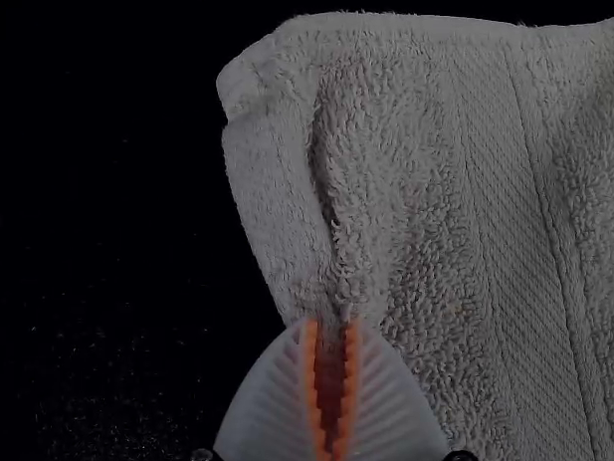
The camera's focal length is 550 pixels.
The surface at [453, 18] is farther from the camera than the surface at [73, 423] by 24 mm.
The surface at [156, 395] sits 114 mm from the camera.
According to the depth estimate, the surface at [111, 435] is 111 mm from the camera.
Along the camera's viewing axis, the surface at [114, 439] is 111 mm out.
